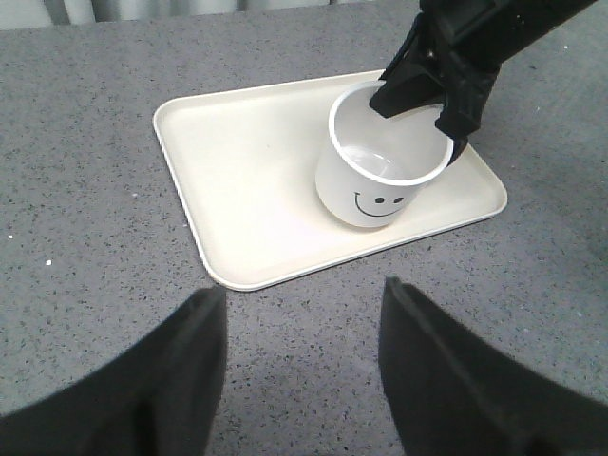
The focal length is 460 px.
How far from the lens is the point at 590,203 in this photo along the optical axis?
489 mm

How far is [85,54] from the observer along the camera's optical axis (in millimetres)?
494

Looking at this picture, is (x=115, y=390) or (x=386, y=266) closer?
(x=115, y=390)

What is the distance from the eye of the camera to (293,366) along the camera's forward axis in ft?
1.08

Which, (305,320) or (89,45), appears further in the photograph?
(89,45)

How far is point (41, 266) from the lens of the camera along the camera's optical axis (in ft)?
1.13

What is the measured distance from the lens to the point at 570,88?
0.62 meters

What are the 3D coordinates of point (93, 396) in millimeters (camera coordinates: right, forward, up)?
(-31, 69, -28)

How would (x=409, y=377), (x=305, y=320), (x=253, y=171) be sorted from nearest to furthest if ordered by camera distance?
(x=409, y=377)
(x=305, y=320)
(x=253, y=171)

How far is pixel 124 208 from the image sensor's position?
0.39m

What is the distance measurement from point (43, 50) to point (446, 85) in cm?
41.7

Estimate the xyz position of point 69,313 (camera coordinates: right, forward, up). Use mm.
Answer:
(-163, 326, -74)

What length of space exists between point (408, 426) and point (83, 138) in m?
0.41

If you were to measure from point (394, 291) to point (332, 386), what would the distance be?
241 mm

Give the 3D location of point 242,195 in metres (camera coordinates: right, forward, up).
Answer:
(-0.055, 0.414, 0.010)

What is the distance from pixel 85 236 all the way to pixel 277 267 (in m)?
0.15

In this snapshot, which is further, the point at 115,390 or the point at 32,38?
the point at 32,38

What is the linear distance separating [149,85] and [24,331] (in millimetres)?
270

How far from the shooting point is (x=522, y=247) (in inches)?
17.16

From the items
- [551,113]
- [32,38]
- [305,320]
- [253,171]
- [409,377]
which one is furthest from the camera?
[551,113]

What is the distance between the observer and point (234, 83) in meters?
0.51

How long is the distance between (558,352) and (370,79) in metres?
0.34

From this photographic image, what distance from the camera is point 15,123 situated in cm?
42.2
